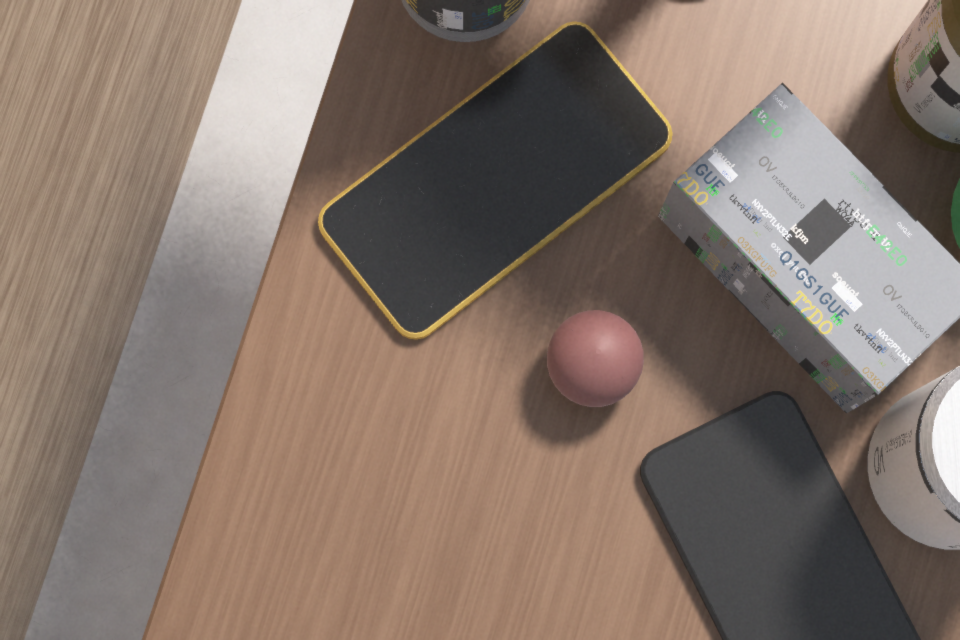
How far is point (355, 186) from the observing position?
88.6 centimetres

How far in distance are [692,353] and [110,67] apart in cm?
70.5

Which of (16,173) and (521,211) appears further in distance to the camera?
(16,173)

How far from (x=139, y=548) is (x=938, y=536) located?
1056mm

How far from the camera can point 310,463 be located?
0.874m

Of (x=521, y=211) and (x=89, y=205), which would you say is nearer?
(x=521, y=211)

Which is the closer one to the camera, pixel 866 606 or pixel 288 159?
pixel 866 606

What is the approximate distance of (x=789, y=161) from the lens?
32.52 inches

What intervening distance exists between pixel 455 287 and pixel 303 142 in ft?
3.136

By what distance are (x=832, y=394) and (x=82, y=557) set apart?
1030mm

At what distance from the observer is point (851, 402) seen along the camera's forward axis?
0.856 meters

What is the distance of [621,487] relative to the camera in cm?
87.3

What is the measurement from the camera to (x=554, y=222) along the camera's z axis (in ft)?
2.901

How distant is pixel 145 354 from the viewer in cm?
177.8

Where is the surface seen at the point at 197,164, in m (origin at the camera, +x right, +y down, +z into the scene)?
(-0.262, -0.144, 1.807)

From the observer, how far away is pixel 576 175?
2.913 feet

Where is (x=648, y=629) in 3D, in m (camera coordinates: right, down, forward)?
(0.075, 0.137, 0.863)
